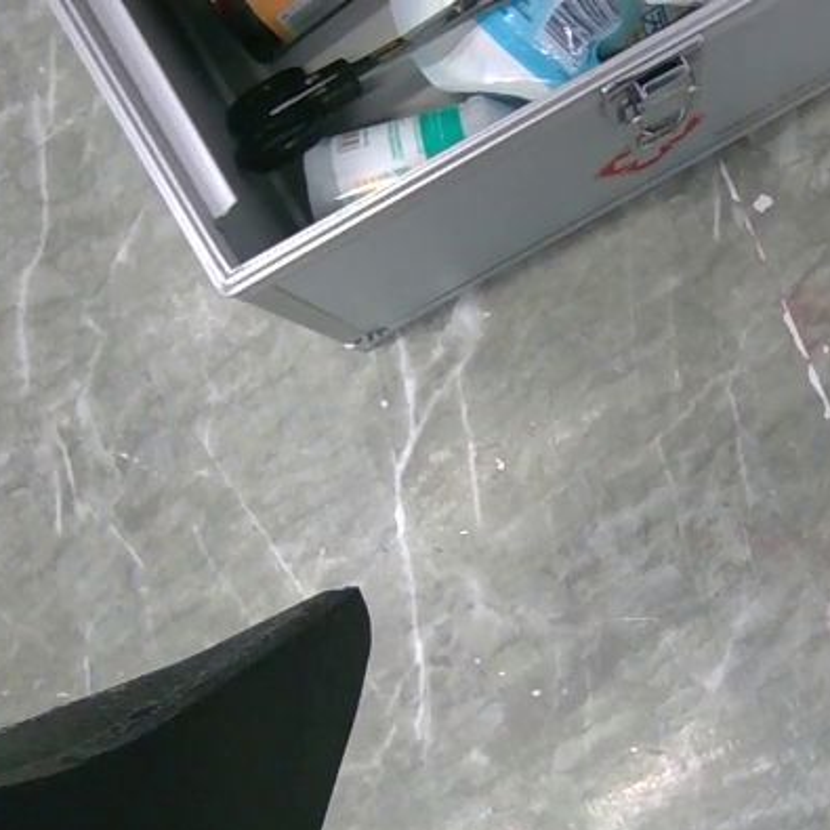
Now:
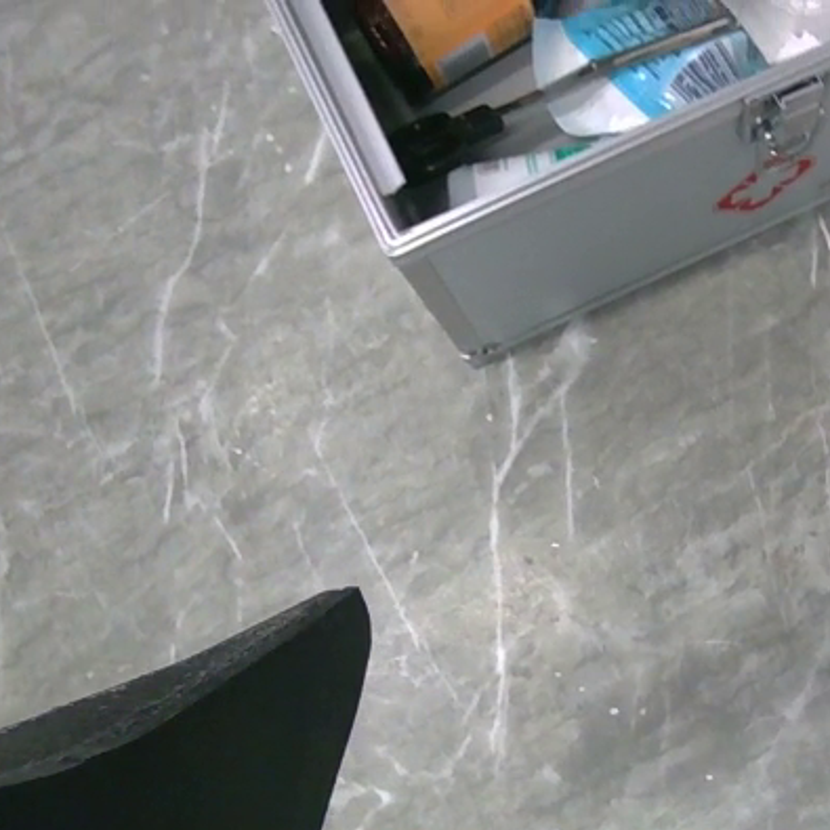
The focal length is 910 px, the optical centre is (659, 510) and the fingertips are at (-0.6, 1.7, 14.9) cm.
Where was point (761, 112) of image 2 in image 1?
[626, 96]
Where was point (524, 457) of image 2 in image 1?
[424, 443]
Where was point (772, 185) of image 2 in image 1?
[659, 146]
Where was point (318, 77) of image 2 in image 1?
[115, 80]
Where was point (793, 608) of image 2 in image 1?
[708, 580]
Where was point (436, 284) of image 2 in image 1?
[291, 302]
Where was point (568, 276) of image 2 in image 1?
[450, 257]
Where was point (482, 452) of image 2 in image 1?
[380, 441]
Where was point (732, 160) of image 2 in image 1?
[604, 140]
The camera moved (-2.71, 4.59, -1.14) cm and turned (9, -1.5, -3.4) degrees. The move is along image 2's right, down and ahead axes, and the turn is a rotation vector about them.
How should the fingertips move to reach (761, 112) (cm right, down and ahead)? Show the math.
Same point in image 1: (626, 96)
Lens distortion: small
Corrected for the turn = (626, 96) rotated by (-9, 1.5, 3.4) degrees = (670, 258)
Shift in y = 258 - 112 = 146 px
Pixels from centre = 258 - 510 = -252 px
Depth = (focal length * move down - pixels from centre * move ahead) / shift = (910 * 4.59 - (-252) * (-1.14)) / 146 = (4176.9 - 287.28) / 146 = 3889.62 / 146 = 26.6 cm
Right of the camera = (x - centre x) * depth / focal length = (761 - 659) * 26.6 / 910 = 3.0 cm
Down from the camera = (y - centre y) * depth / focal length = (112 - 510) * 26.6 / 910 = -11.6 cm
From the fingertips = (right, down, depth) - fingertips = (3.0, -11.6, 26.6) - (-0.6, 1.7, 14.9) = (3.6, -13.3, 11.7) cm
Between the fingers? no
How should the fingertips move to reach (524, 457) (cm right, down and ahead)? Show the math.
Same point in image 1: (424, 443)
Lens distortion: small
Corrected for the turn = (424, 443) rotated by (-9, 1.5, 3.4) degrees = (449, 573)
Shift in y = 573 - 457 = 116 px
Pixels from centre = 573 - 510 = 63 px
Depth = (focal length * move down - pixels from centre * move ahead) / shift = (910 * 4.59 - 63 * (-1.14)) / 116 = (4176.9 - (-71.82)) / 116 = 4248.72 / 116 = 36.6 cm
Right of the camera = (x - centre x) * depth / focal length = (524 - 659) * 36.6 / 910 = -5.4 cm
Down from the camera = (y - centre y) * depth / focal length = (457 - 510) * 36.6 / 910 = -2.1 cm
From the fingertips = (right, down, depth) - fingertips = (-5.4, -2.1, 36.6) - (-0.6, 1.7, 14.9) = (-4.8, -3.8, 21.7) cm
Between the fingers? no
